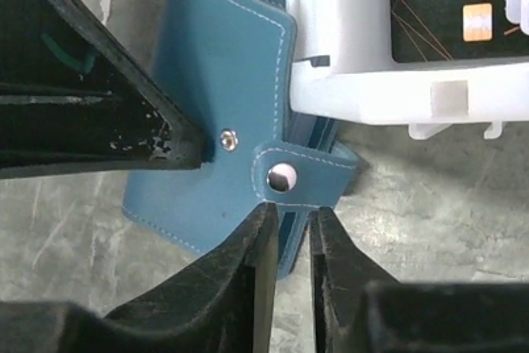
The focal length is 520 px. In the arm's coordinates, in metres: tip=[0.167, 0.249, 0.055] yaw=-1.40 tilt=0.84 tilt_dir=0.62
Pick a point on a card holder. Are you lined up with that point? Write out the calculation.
Card holder: pixel (226, 42)
Where the gripper would land, going straight down: (341, 193)
Error right in the image ≈ -0.037 m
Error up in the image ≈ 0.049 m
Image right, in the arm's axes = (cos(yaw), sin(yaw)) = (cos(-1.40), sin(-1.40)) = (0.170, -0.985)
Image up, in the arm's axes = (-sin(yaw), cos(yaw)) = (0.985, 0.170)
Move = error right × image right + error up × image up = -0.037 × (0.170, -0.985) + 0.049 × (0.985, 0.170) = (0.042, 0.045) m
New position = tip + move = (0.167, 0.249) + (0.042, 0.045) = (0.209, 0.294) m
Distance to move = √(0.042² + 0.045²) = 0.062 m
Lined up (within 0.02 m)? 0.062 ≥ 0.02, so no
